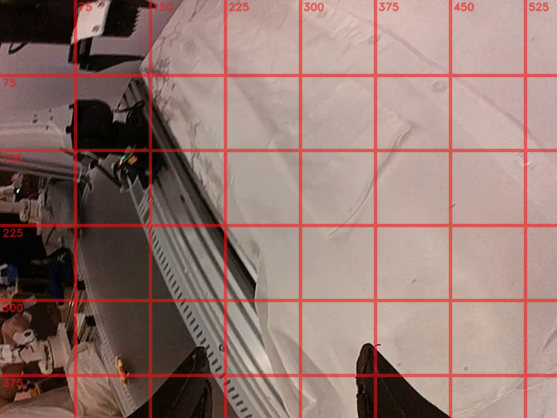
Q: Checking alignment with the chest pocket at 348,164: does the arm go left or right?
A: right
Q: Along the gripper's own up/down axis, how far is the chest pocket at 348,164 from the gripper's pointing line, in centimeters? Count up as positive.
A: +1.5
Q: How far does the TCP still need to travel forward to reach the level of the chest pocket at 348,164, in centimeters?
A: 18.3
